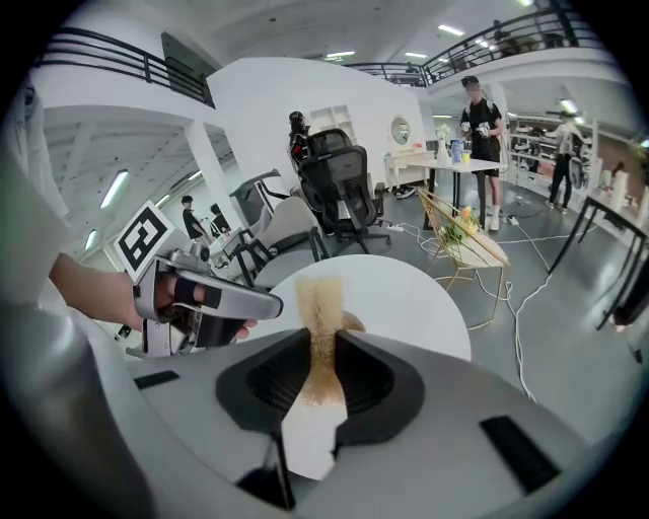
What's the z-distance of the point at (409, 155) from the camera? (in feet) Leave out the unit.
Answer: 8.2
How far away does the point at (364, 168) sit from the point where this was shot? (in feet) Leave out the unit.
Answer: 3.2
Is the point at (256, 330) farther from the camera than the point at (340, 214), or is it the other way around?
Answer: point at (340, 214)
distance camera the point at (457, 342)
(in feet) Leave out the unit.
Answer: 0.6
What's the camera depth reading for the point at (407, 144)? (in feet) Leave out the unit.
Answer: 8.4
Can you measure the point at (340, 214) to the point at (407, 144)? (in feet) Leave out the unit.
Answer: 9.6
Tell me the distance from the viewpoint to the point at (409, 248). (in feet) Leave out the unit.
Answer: 4.7
